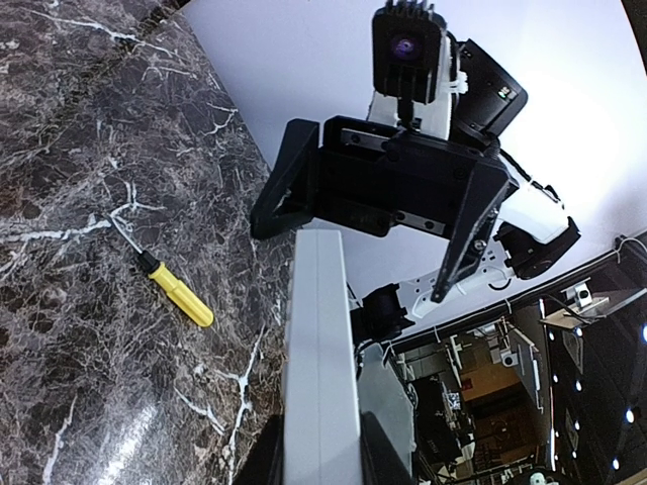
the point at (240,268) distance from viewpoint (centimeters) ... 44.4
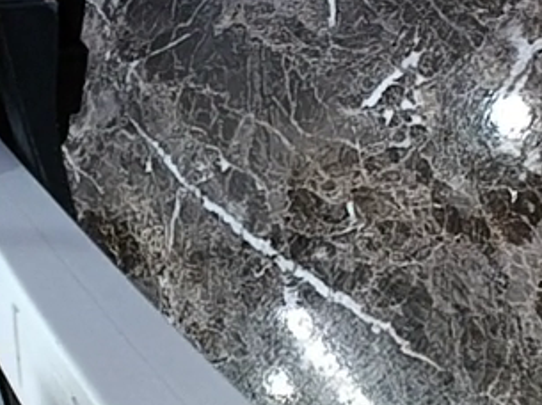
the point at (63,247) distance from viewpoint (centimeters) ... 10.9
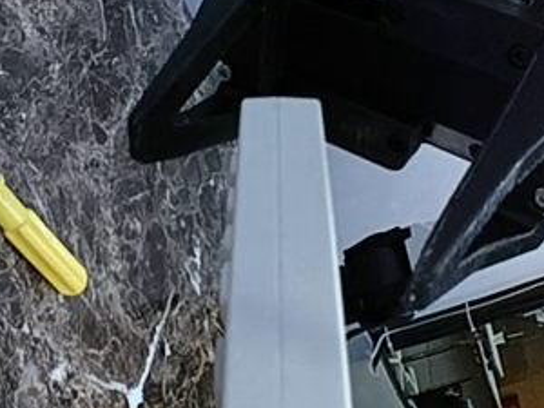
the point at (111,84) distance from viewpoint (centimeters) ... 45.0
